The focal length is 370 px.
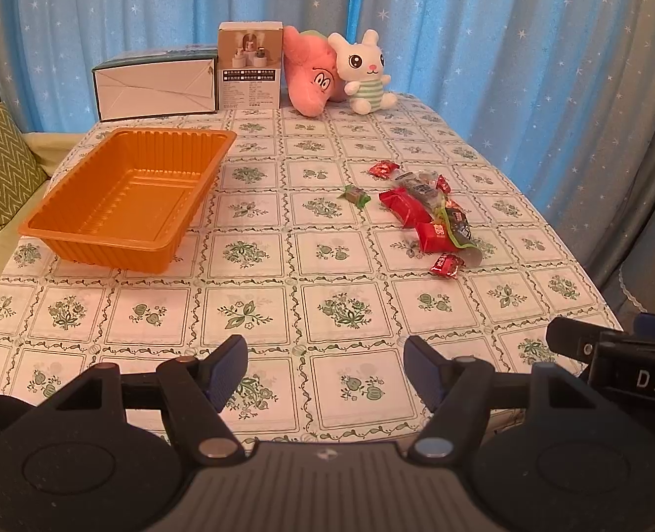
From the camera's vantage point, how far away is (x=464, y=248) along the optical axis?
1.374ft

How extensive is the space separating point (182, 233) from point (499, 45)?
0.98m

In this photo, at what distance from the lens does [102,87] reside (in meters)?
0.60

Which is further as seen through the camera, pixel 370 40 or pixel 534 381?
pixel 370 40

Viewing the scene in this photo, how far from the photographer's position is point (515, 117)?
0.93 m

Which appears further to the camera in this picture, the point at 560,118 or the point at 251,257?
the point at 560,118

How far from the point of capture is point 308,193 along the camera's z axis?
0.52m

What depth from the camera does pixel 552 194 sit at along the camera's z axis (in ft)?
3.79

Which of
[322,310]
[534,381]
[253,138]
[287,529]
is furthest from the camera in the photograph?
[253,138]

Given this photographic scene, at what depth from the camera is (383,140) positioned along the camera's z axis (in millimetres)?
659

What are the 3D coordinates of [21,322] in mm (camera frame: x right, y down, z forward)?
(-336, 67, 298)

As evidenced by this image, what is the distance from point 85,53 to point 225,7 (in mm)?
537

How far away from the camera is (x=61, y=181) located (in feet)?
1.25

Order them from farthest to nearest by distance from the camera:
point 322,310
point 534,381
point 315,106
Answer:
1. point 315,106
2. point 322,310
3. point 534,381

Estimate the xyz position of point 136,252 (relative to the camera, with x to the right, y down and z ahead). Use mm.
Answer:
(-188, -12, 328)

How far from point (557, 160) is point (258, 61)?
40.33 inches

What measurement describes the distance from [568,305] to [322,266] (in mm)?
319

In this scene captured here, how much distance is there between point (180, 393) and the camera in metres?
0.08

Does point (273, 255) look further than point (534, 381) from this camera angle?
Yes

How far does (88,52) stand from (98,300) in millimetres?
1074

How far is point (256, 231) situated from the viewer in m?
0.45

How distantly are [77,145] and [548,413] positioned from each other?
782 millimetres

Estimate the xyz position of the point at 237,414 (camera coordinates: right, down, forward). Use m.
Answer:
(-0.074, 0.124, 0.282)
